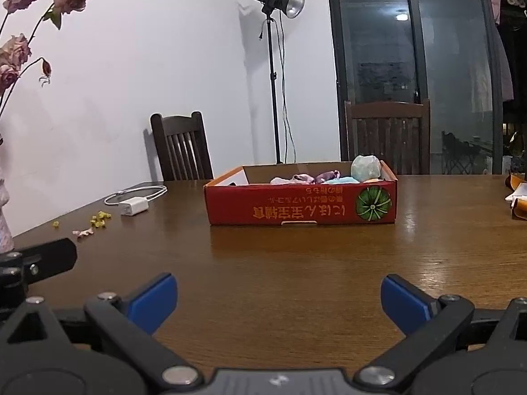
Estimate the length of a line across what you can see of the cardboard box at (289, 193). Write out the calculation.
Real size ≈ 31.9 cm
Endpoints: (205, 194), (397, 192)
Size in pixels = sqrt((397 - 205)^2 + (194 - 192)^2) = 192 px
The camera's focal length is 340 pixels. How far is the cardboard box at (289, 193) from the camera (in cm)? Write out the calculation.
Distance = focal length * real size / size in pixels = 340 * 31.9 / 192 = 56.5 cm
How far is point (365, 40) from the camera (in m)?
2.092
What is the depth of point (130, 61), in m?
1.005
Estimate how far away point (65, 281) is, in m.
0.388
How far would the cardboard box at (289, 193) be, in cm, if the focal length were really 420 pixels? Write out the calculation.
Distance = focal length * real size / size in pixels = 420 * 31.9 / 192 = 69.8 cm
